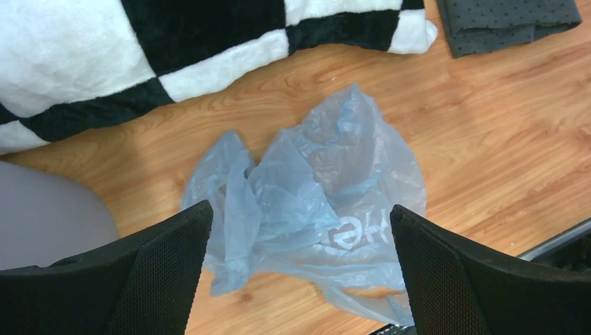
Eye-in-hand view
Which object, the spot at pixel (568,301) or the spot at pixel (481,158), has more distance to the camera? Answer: spot at pixel (481,158)
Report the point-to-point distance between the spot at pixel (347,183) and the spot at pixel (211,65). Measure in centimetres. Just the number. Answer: 20.7
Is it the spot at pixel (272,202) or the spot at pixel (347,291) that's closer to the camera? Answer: spot at pixel (272,202)
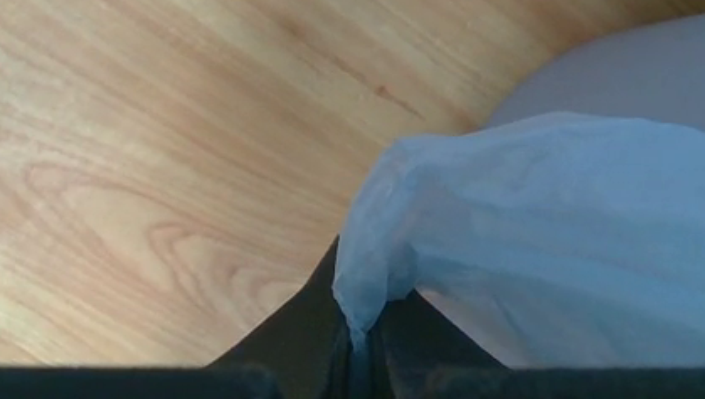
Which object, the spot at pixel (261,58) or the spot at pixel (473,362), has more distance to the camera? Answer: spot at pixel (261,58)
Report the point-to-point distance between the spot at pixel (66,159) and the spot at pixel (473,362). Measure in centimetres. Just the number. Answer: 18.3
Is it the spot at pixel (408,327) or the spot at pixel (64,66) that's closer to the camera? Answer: spot at pixel (408,327)
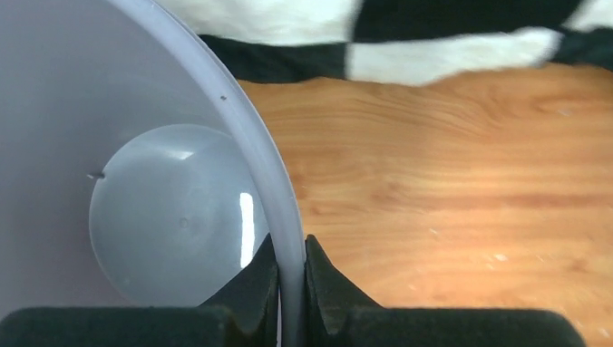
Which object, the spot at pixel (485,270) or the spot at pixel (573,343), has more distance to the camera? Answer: spot at pixel (485,270)
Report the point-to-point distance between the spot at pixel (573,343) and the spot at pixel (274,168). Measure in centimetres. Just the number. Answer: 7.6
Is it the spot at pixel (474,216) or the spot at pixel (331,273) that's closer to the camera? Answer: spot at pixel (331,273)
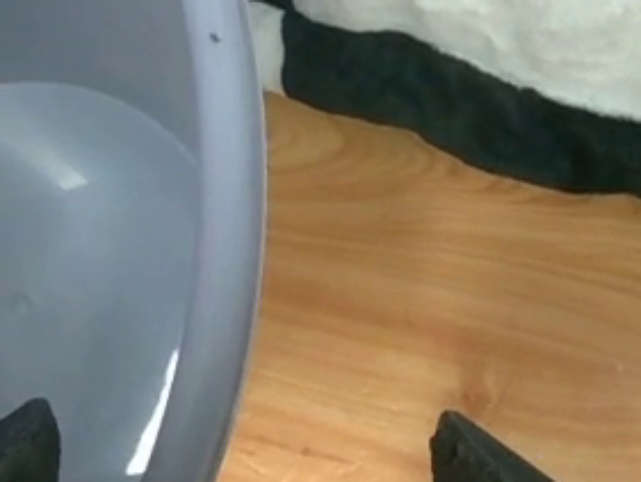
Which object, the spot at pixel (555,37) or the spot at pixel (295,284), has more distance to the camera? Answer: spot at pixel (295,284)
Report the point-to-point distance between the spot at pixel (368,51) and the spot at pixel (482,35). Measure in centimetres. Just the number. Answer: 4.0
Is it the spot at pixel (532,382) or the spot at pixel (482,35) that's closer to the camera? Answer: spot at pixel (482,35)
